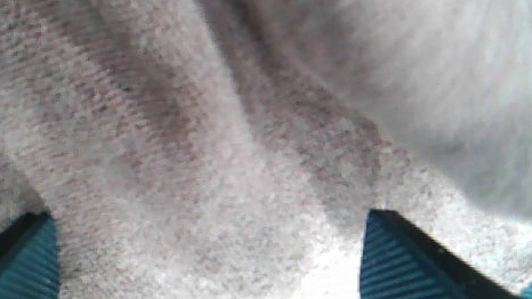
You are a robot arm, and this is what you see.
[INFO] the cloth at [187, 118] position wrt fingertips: left 4 mm, then up 30 mm, then forward 2 mm
